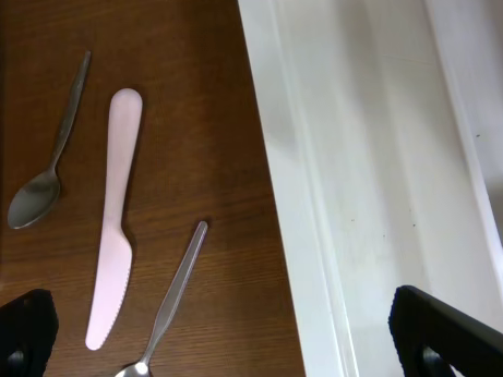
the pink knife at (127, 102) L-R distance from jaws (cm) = left 6.8
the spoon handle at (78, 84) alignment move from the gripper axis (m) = left 0.108, then up 0.023
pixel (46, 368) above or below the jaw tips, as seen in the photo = below
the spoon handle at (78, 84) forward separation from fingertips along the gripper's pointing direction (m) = 0.192
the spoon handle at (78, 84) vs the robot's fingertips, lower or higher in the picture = higher
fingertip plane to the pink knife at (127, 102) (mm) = 173
